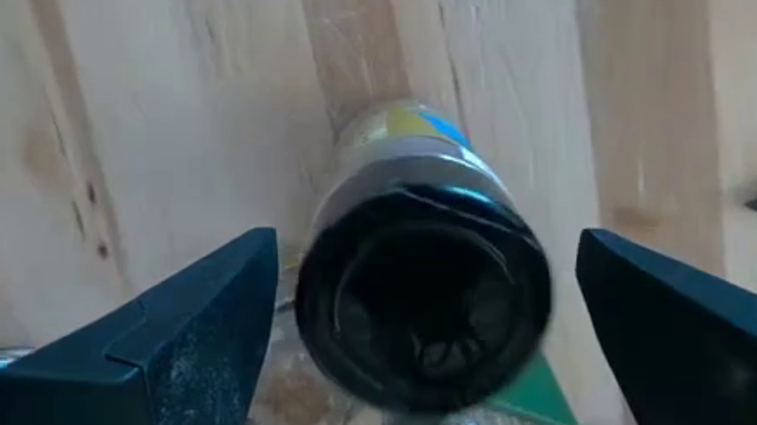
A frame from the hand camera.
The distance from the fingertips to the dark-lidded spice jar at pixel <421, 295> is 2.1 centimetres.
